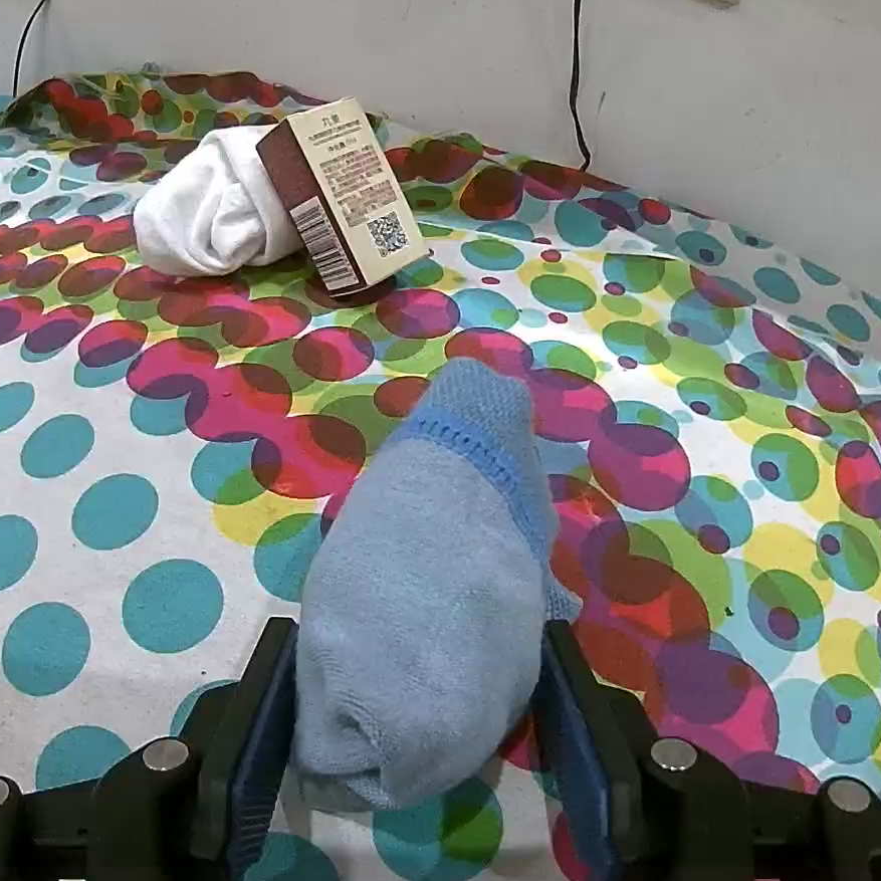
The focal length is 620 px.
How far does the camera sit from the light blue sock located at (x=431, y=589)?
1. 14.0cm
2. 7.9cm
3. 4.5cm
2.
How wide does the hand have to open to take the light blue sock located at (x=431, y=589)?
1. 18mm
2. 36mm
2.
